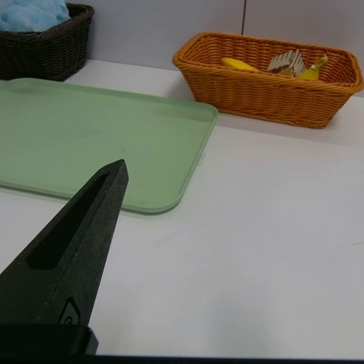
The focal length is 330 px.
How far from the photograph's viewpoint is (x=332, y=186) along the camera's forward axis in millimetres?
402

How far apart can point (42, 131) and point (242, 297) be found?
0.376 meters

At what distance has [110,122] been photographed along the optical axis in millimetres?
525

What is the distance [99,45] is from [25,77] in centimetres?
17.6

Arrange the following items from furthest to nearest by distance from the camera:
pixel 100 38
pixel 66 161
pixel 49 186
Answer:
pixel 100 38, pixel 66 161, pixel 49 186

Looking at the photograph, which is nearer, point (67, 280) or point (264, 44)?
point (67, 280)

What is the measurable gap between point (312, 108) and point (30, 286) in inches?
19.30

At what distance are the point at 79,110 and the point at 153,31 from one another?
9.74 inches

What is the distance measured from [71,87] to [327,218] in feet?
1.591

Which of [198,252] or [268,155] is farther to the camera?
[268,155]

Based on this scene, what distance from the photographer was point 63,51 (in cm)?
61.8

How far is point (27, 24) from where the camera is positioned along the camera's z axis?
0.559m

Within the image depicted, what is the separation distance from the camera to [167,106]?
1.857ft

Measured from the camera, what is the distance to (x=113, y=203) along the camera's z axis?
0.385 ft

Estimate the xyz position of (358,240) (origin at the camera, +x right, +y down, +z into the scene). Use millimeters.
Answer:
(187, 62, 328)

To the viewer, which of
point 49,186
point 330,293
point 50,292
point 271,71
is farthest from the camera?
point 271,71

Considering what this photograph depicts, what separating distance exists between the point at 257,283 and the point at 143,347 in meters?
0.109

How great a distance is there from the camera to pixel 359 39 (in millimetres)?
564

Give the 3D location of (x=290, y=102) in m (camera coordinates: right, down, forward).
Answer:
(0.166, -0.122, 0.488)

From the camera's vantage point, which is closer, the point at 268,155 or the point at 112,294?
the point at 112,294

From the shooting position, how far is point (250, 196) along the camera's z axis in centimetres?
38.6

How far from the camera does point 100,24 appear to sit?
0.701 m

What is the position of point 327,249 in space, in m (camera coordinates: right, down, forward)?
(0.148, 0.068, 0.319)
